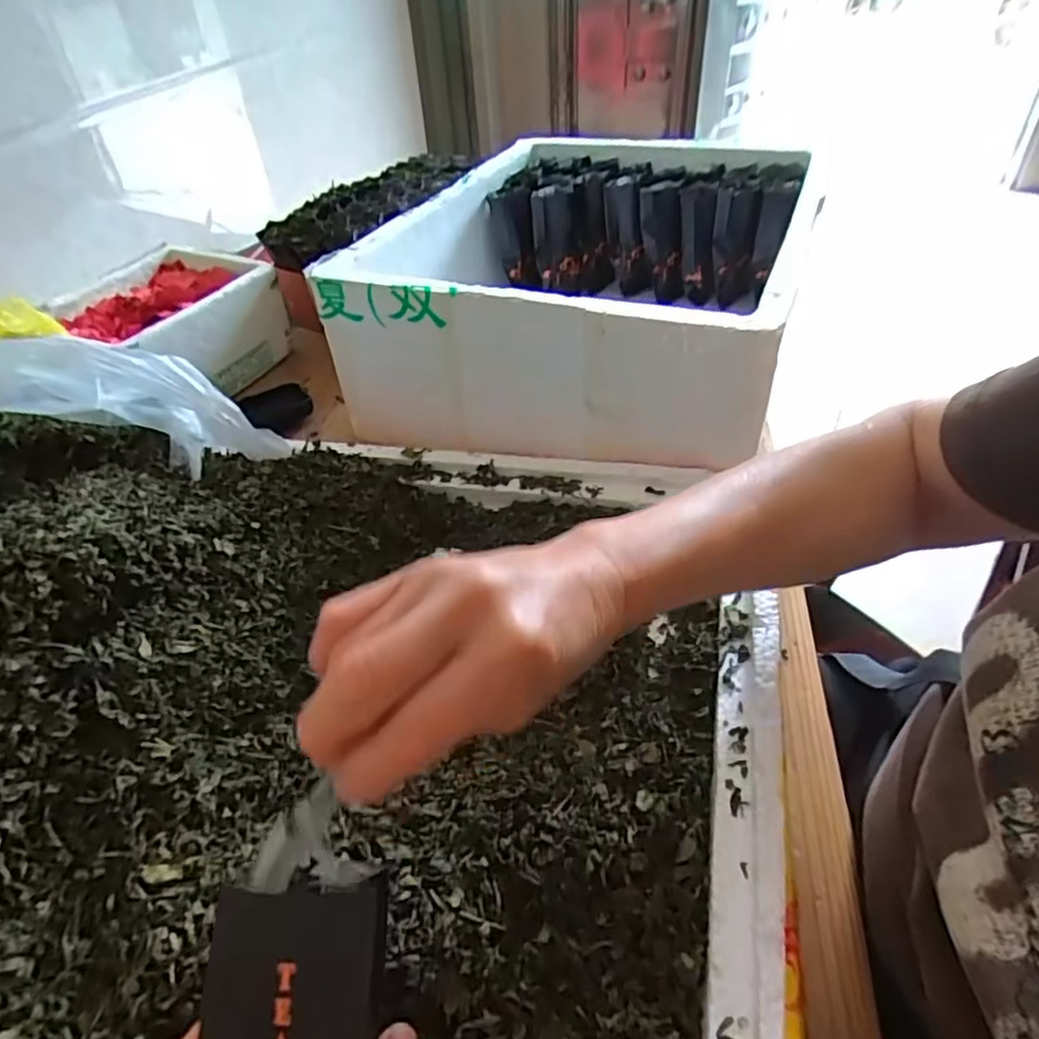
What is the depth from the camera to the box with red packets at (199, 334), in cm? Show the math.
Opposite edges: (48, 305), (289, 351)
True span across the line of sight ≈ 26.8 cm
Span in the image = √((289 − 48)² + (351 − 305)²) = 245 px
Focal length ≈ 640 px
Depth = focal length × true span ÷ span in the image = 640 × 26.8 ÷ 245 = 70.0 cm
